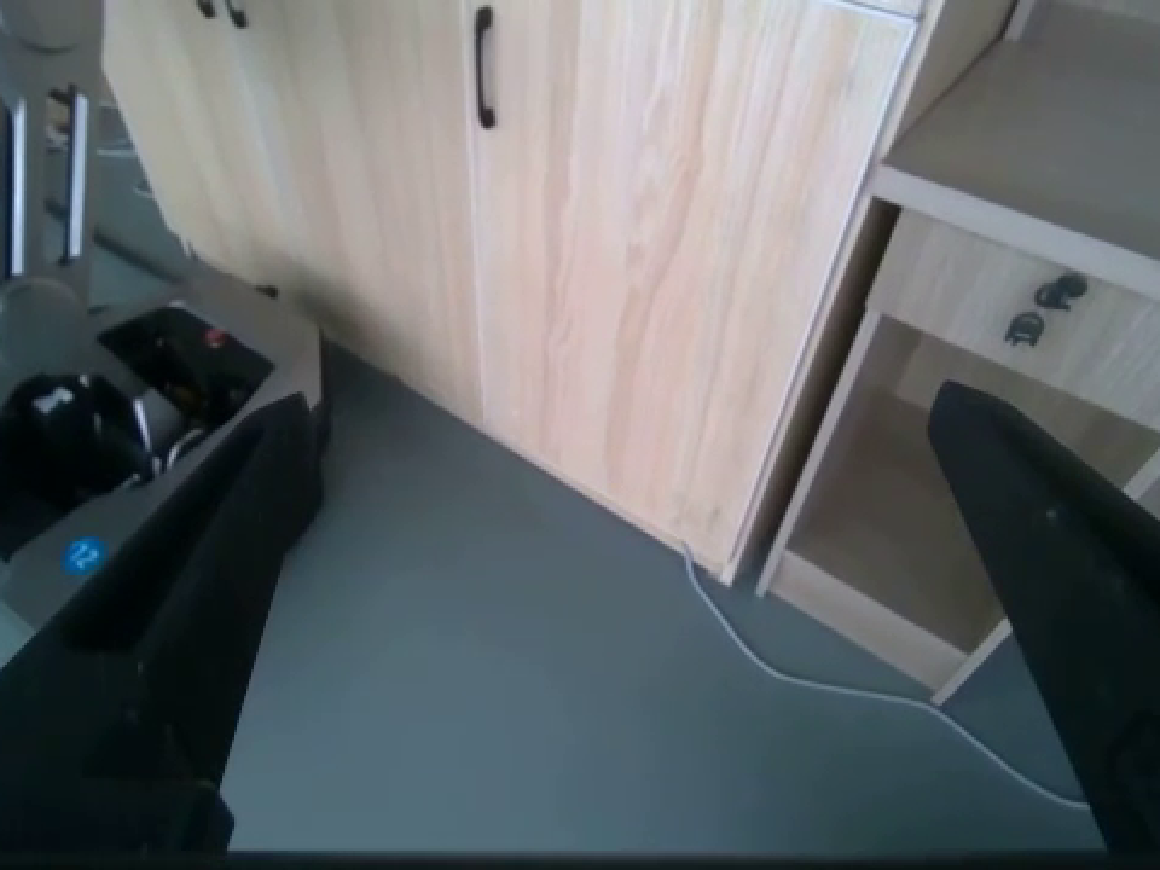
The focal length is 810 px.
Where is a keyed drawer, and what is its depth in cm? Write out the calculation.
Position in the image: (1110, 346)
Edges: (1053, 386), (1092, 282)
Size in the image = √((1092 − 1053)² + (386 − 282)²) = 111 px
Actual size ≈ 9.0 cm
Depth = focal length × actual size / size in the image = 810 × 9.0 / 111 = 65.7 cm
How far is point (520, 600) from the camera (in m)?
1.10
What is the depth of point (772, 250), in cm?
73.9
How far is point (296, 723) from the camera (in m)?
1.00
